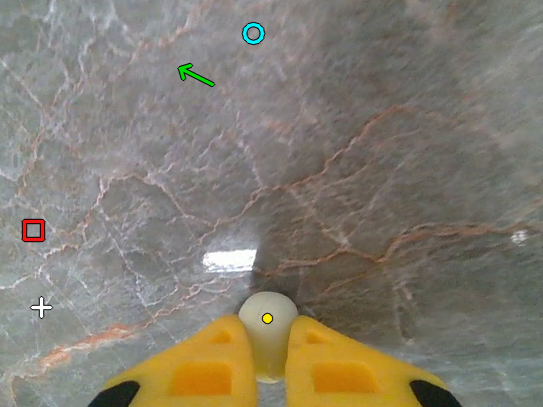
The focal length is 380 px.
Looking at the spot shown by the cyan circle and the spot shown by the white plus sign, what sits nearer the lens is the spot shown by the cyan circle.
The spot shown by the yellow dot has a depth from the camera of 0.090 m.
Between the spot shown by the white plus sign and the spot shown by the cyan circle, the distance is 0.115 m.
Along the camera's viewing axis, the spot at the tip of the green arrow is 0.082 m out.
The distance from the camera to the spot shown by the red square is 0.115 m.
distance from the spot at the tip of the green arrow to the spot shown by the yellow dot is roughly 0.060 m
